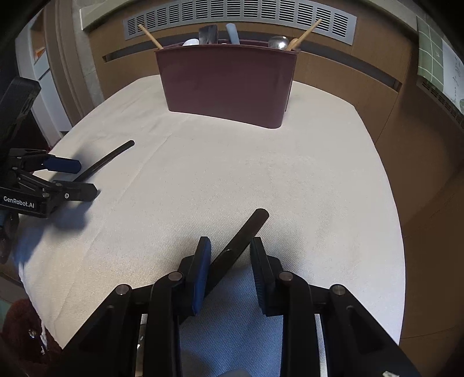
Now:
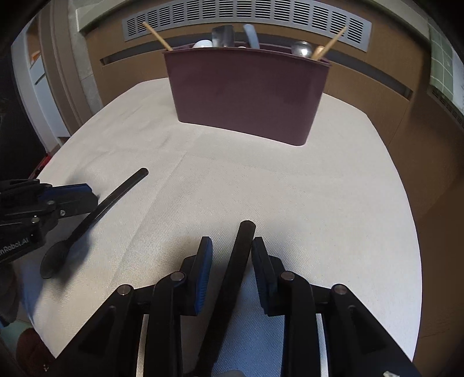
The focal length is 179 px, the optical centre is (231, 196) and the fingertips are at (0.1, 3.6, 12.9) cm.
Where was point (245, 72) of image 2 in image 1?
[224, 64]
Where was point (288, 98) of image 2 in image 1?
[261, 85]
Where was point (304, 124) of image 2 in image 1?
[276, 108]
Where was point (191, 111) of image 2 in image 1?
[179, 102]
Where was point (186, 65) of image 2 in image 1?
[174, 62]
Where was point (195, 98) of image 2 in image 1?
[182, 90]
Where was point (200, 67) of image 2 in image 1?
[186, 62]
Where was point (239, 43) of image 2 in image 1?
[222, 40]
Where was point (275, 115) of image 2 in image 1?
[250, 101]
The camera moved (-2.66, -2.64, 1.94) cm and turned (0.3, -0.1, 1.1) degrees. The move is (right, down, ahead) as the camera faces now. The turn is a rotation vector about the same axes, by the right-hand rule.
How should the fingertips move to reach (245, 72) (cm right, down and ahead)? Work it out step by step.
Same point in image 1: (224, 64)
Lens distortion: too large to triangulate
Depth by eye ≈ 14.4 cm
Right of the camera ≈ 1.4 cm
Down from the camera ≈ -12.2 cm
Offset = (right, down, depth) - fingertips = (1.4, -12.2, 14.4) - (0.1, 3.6, 12.9) = (1.3, -15.8, 1.5) cm
Between the fingers? no
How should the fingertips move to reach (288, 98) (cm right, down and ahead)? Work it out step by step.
Same point in image 1: (261, 85)
Lens distortion: too large to triangulate
Depth by eye ≈ 15.2 cm
Right of the camera ≈ 5.8 cm
Down from the camera ≈ -9.8 cm
Offset = (right, down, depth) - fingertips = (5.8, -9.8, 15.2) - (0.1, 3.6, 12.9) = (5.7, -13.4, 2.3) cm
Between the fingers? no
